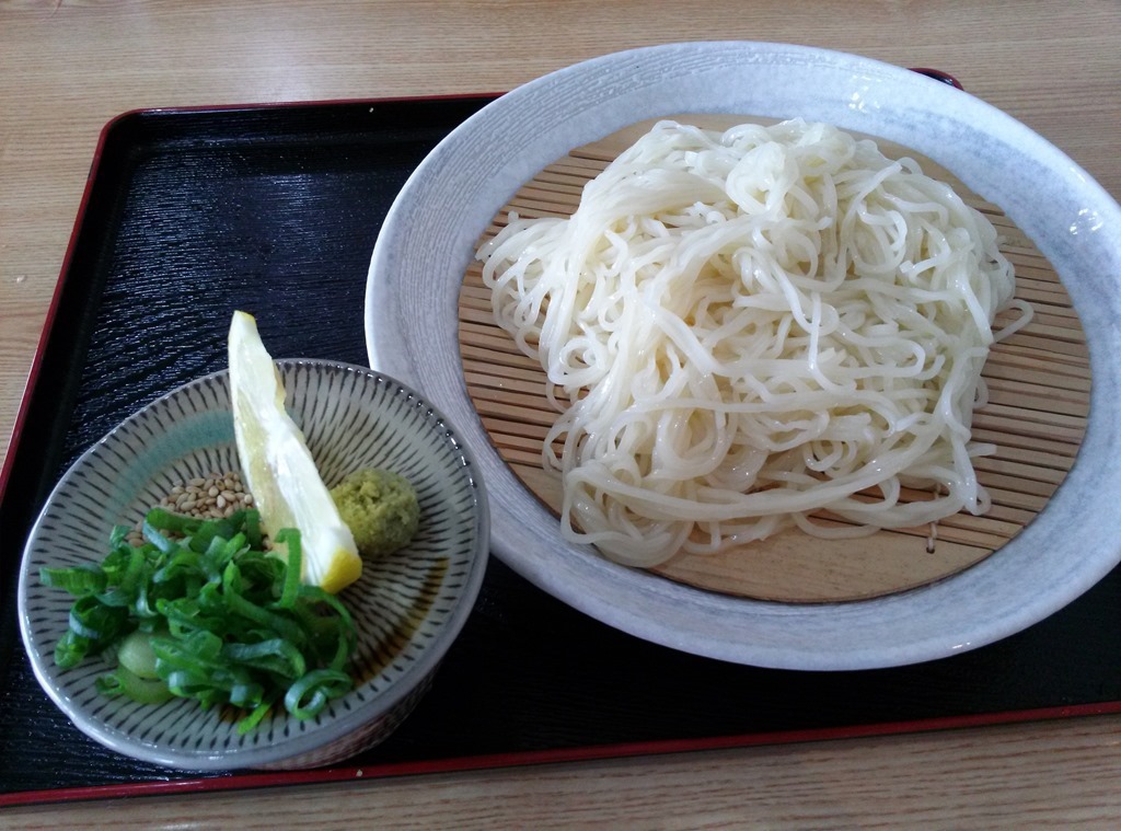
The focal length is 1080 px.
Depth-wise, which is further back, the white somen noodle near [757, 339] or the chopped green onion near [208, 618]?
The white somen noodle is more distant.
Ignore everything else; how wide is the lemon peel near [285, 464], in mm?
Just about 17mm.
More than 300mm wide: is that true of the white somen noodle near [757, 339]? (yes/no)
no
